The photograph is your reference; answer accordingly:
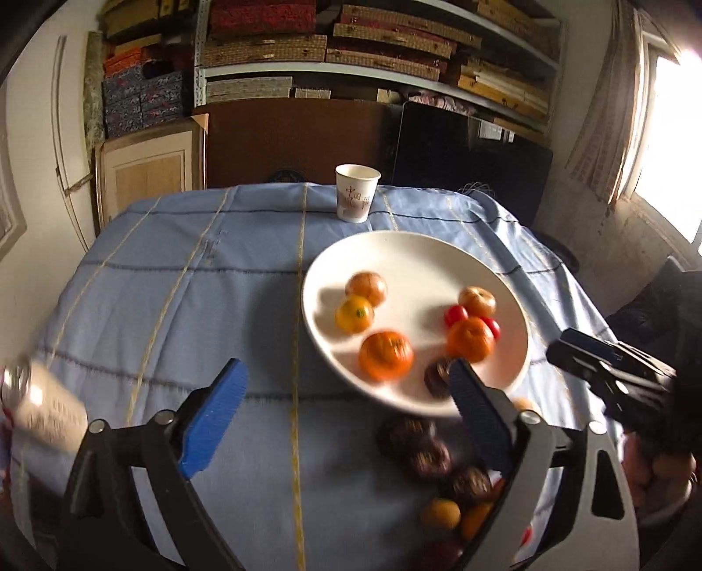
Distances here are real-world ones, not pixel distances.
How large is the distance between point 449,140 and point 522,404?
3.946 feet

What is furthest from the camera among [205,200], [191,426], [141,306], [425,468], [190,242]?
[205,200]

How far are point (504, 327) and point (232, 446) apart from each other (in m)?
0.31

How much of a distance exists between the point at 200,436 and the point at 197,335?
20.5 centimetres

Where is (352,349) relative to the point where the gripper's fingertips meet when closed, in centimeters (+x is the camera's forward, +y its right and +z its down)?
(11.8, 0.6, 2.1)

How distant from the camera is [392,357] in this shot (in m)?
0.21

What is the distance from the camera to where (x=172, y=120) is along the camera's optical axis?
863mm

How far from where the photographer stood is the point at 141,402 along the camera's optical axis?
178 millimetres

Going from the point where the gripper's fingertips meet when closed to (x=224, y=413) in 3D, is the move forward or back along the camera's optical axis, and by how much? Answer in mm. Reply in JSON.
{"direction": "back", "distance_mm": 42}

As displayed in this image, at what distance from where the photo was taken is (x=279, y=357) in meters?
0.24

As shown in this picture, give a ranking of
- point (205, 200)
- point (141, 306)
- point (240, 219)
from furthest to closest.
point (205, 200)
point (240, 219)
point (141, 306)

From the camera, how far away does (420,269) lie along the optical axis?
355 mm

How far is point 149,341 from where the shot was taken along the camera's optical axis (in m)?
0.23

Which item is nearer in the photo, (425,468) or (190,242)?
(425,468)

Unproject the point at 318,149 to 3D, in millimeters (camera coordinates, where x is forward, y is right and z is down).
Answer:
(1093, -128, -629)

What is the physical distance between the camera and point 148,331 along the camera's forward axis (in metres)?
0.23

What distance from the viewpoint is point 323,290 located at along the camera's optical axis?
28.7cm

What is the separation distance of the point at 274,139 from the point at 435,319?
3.601 ft

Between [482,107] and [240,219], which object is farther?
[482,107]

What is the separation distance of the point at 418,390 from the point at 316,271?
158 mm

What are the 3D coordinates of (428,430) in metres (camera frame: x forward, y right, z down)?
(0.168, 0.058, 0.101)

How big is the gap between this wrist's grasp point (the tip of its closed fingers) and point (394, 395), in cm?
10.6

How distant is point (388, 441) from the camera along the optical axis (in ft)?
0.56

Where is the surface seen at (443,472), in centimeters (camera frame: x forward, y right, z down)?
(16.1, 7.3, 13.8)

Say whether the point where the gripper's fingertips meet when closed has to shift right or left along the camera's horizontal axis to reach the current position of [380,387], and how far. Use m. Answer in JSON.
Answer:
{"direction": "right", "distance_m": 0.029}

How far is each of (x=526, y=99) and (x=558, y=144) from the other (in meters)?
0.34

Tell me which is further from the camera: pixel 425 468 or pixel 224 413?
pixel 425 468
